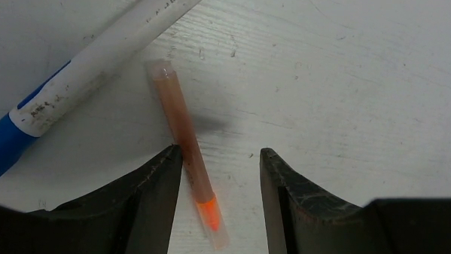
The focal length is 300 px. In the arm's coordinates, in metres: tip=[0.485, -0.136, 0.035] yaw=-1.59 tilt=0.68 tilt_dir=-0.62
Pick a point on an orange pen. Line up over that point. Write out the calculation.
Orange pen: pixel (181, 139)
Spot straight below the gripper: (206, 141)
Gap right in the image: about -0.015 m
Gap up in the image: about 0.005 m
Image right, in the arm's axes = (cos(yaw), sin(yaw)) = (cos(-1.59), sin(-1.59)) = (-0.019, -1.000)
Image up, in the arm's axes = (-sin(yaw), cos(yaw)) = (1.000, -0.019)
Move = gap right * image right + gap up * image up = -0.015 * (-0.019, -1.000) + 0.005 * (1.000, -0.019) = (0.005, 0.015) m
Goal = tip + move = (0.485, -0.136) + (0.005, 0.015) = (0.490, -0.121) m
Distance to move = sqrt(0.005^2 + 0.015^2) = 0.016 m
Lined up before moving (within 0.02 m)? 0.016 < 0.02, so yes
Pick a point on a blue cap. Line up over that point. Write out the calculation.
Blue cap: pixel (11, 142)
Spot straight below the gripper: (206, 141)
Gap right in the image: about -0.086 m
Gap up in the image: about 0.019 m
Image right, in the arm's axes = (cos(yaw), sin(yaw)) = (cos(-1.59), sin(-1.59)) = (-0.019, -1.000)
Image up, in the arm's axes = (-sin(yaw), cos(yaw)) = (1.000, -0.019)
Move = gap right * image right + gap up * image up = -0.086 * (-0.019, -1.000) + 0.019 * (1.000, -0.019) = (0.021, 0.086) m
Goal = tip + move = (0.485, -0.136) + (0.021, 0.086) = (0.506, -0.050) m
Distance to move = sqrt(0.021^2 + 0.086^2) = 0.089 m
Lined up before moving (within 0.02 m)? 0.089 >= 0.02, so no
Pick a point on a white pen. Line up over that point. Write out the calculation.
White pen: pixel (119, 31)
Spot straight below the gripper: (206, 141)
Gap right in the image: about -0.040 m
Gap up in the image: about 0.061 m
Image right, in the arm's axes = (cos(yaw), sin(yaw)) = (cos(-1.59), sin(-1.59)) = (-0.019, -1.000)
Image up, in the arm's axes = (-sin(yaw), cos(yaw)) = (1.000, -0.019)
Move = gap right * image right + gap up * image up = -0.040 * (-0.019, -1.000) + 0.061 * (1.000, -0.019) = (0.062, 0.039) m
Goal = tip + move = (0.485, -0.136) + (0.062, 0.039) = (0.547, -0.097) m
Distance to move = sqrt(0.062^2 + 0.039^2) = 0.073 m
Lined up before moving (within 0.02 m)? 0.073 >= 0.02, so no
